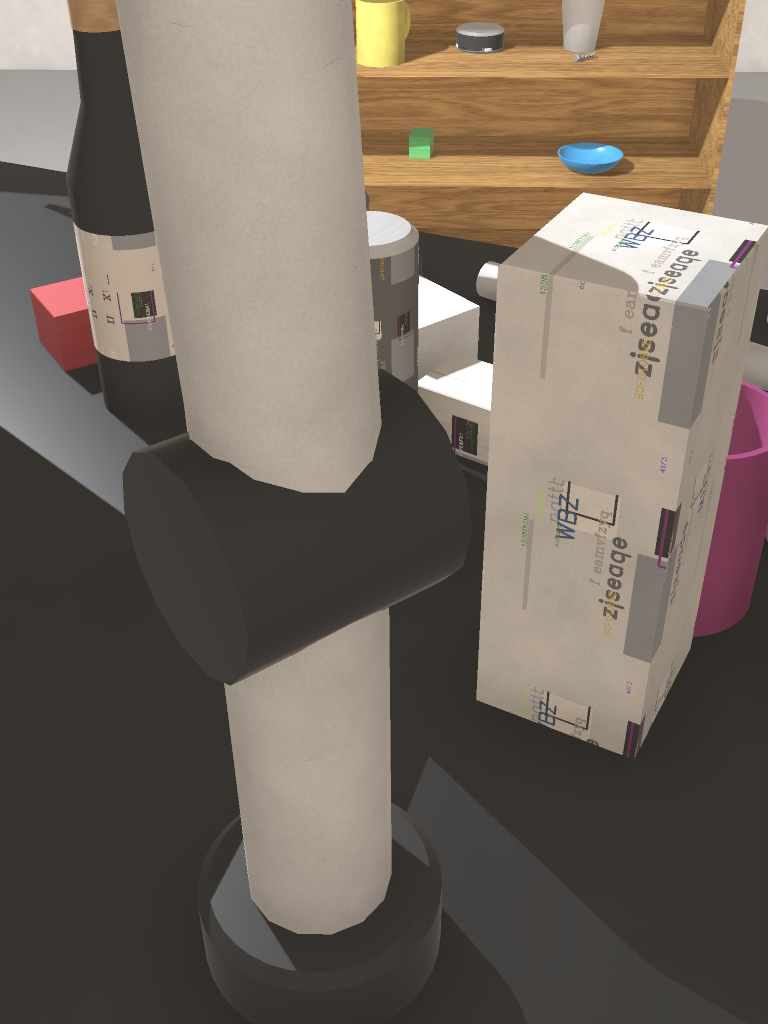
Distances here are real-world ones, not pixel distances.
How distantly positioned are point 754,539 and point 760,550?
0.02 metres

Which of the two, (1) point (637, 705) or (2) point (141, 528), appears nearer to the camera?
(2) point (141, 528)

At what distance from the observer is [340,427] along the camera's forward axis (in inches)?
10.48

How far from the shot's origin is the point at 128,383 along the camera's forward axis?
0.67m

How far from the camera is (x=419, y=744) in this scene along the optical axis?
18.78 inches

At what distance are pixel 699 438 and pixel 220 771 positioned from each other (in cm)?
22.6

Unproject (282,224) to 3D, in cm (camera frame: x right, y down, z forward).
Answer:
(-2.1, -5.8, 23.7)

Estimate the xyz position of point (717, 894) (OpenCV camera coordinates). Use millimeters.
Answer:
(119, 137, 417)

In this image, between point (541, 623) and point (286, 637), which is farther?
point (541, 623)

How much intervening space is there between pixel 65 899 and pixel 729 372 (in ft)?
0.99

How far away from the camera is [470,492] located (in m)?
0.62

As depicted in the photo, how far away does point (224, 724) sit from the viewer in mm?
487

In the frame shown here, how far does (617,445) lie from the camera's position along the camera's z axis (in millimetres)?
394

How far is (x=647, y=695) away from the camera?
453 millimetres

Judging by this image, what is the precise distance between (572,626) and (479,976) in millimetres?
131

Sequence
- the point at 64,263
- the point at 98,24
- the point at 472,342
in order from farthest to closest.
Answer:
1. the point at 64,263
2. the point at 472,342
3. the point at 98,24

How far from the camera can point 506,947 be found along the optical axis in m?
0.40
